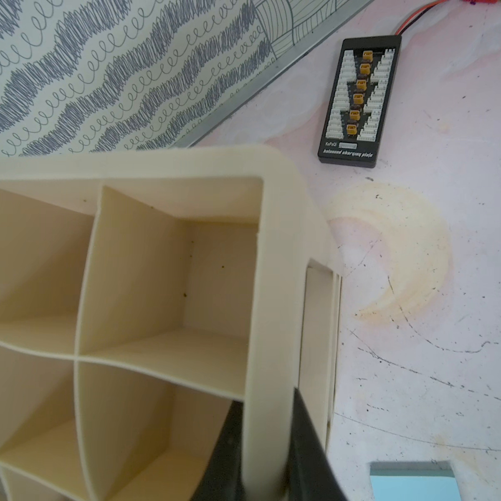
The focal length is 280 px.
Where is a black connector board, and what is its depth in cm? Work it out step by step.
Pixel: (368, 58)
Edges: (345, 164), (372, 36)
Size in pixels = √((372 − 345)² + (164 − 36)²) = 131 px
Real size ≈ 14.7 cm
Depth = focal length × real size ÷ size in pixels = 280 × 14.7 ÷ 131 = 31.4 cm
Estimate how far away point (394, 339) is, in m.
0.301
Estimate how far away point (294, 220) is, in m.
0.074
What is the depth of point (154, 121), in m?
0.415
